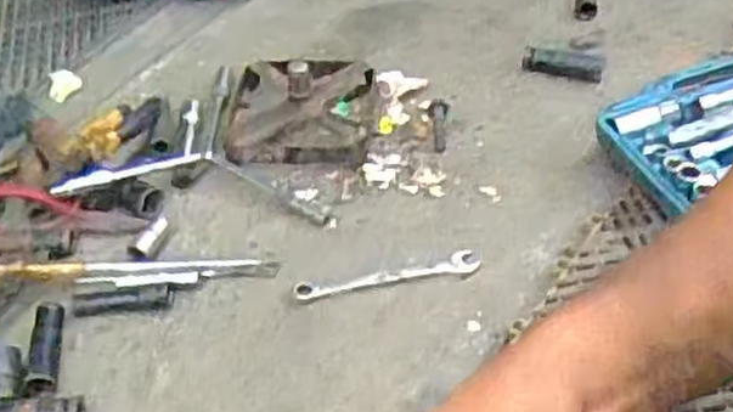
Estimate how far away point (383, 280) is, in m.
0.717
